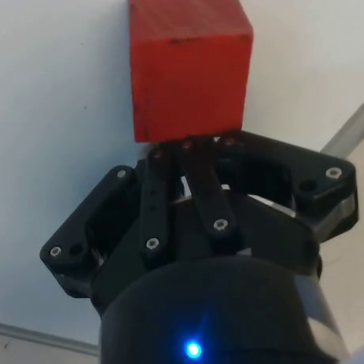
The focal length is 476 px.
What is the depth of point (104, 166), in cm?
30.9
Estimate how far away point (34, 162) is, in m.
0.306
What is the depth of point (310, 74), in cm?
26.8
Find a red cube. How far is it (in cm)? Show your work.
Location: (188, 65)
Edge pixels: (131, 69), (248, 69)
Span in the image = 248 − 131 = 117 px
Physical span ≈ 4.4 cm
Distance = focal length × physical span ÷ span in the image = 476 × 4.4 ÷ 117 = 17.9 cm
